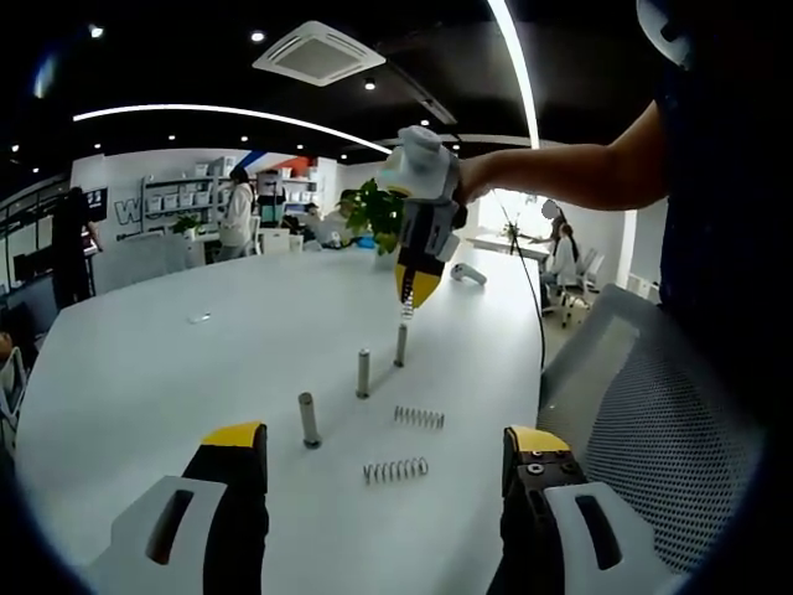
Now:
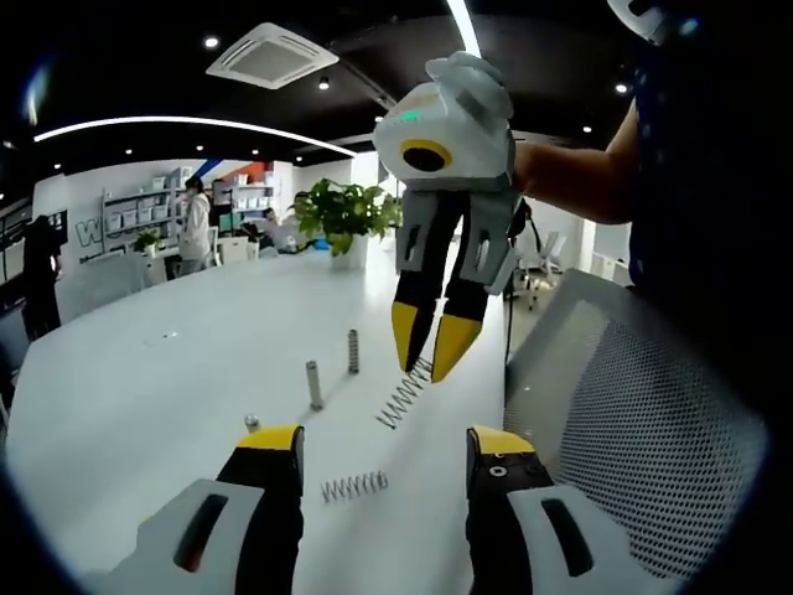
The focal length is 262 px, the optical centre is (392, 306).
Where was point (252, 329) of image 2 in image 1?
[297, 317]
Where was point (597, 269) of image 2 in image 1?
[633, 287]
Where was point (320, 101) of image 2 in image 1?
[366, 100]
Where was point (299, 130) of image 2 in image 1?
[344, 128]
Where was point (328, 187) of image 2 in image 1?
[377, 187]
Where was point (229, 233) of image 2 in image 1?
[271, 224]
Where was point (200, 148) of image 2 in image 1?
[244, 139]
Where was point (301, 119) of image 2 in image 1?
[347, 118]
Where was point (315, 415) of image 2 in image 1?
[359, 403]
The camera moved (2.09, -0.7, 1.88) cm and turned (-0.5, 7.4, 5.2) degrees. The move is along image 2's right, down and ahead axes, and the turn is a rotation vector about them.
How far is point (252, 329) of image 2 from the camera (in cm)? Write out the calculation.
Same point in image 1: (297, 317)
Lens distortion: too large to triangulate
Depth ~ 44.9 cm
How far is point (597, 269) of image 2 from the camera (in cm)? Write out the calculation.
Same point in image 1: (633, 287)
Lens distortion: too large to triangulate
Depth ~ 340.2 cm
